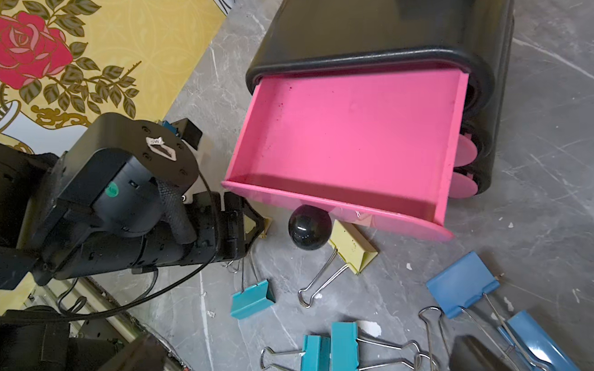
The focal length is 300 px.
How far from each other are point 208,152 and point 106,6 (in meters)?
0.370

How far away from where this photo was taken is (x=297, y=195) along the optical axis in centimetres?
20.3

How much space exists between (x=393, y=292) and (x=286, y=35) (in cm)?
24.3

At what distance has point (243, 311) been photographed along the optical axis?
35.5cm

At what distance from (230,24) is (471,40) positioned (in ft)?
2.185

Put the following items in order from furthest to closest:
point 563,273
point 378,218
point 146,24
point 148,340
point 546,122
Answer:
point 146,24 → point 546,122 → point 563,273 → point 378,218 → point 148,340

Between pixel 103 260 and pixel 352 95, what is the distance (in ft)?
0.748

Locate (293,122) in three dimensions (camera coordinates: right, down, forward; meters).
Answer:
(-0.003, -0.052, 0.268)

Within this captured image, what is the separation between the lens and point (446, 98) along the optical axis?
19.7cm

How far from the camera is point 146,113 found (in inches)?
27.61

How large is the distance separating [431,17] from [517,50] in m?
0.250

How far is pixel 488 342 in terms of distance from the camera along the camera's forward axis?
25.4 cm

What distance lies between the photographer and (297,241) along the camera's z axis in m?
0.204

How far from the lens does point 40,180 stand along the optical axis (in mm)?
223

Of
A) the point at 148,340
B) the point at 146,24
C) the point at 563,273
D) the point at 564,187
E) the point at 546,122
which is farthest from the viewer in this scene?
the point at 146,24

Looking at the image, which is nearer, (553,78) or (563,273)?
(563,273)

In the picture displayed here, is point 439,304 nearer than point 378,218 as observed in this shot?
No

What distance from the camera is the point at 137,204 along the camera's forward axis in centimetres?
20.3

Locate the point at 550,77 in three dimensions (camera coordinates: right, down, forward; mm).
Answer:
(274, -109, 324)

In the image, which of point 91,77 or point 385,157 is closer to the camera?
point 385,157

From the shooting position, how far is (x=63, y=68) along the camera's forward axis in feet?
1.878

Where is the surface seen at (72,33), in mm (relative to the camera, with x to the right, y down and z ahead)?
(-426, -269, 572)

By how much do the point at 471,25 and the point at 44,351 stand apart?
47.0 cm
